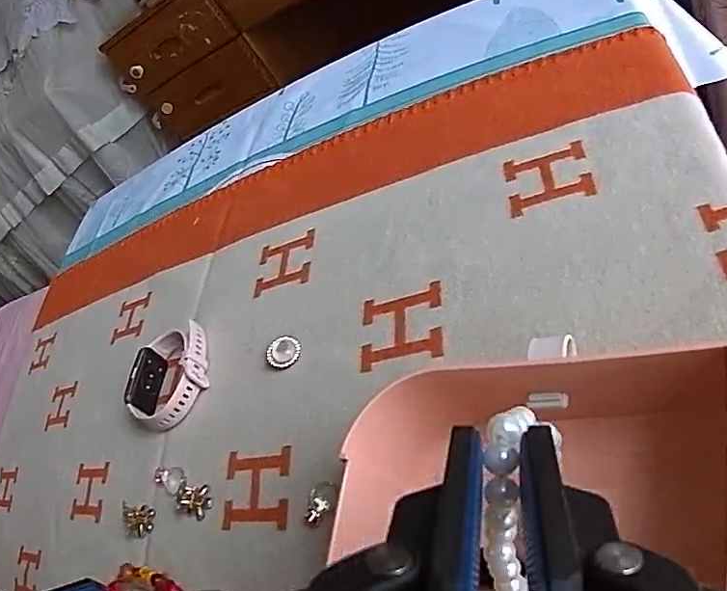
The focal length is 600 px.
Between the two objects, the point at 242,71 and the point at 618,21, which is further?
the point at 242,71

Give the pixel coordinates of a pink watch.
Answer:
(167,372)

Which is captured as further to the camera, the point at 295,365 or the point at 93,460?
the point at 93,460

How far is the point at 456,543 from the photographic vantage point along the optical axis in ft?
0.271

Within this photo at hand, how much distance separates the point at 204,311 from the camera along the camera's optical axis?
15.94 inches

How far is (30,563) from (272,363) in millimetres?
285

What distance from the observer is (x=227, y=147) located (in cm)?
55.1

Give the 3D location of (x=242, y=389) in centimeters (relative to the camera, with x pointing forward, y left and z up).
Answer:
(33.6, 7.1, -5.3)

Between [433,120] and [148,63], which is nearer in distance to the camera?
[433,120]

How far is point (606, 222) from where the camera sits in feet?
0.842

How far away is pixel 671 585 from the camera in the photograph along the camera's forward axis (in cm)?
6.3

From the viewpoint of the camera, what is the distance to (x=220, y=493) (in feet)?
0.986

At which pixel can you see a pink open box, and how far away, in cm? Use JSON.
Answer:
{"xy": [688, 366], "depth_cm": 15.8}

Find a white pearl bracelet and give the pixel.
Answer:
[507, 551]

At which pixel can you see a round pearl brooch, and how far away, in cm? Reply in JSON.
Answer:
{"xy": [284, 352], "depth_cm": 32.9}

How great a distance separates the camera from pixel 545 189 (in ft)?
0.952

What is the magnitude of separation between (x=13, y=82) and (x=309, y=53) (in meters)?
0.824

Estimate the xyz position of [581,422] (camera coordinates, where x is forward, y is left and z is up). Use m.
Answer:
(0.199, -0.078, -0.047)

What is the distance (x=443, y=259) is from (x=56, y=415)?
1.234 feet

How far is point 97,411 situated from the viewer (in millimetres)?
423

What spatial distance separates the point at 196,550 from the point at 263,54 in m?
1.160
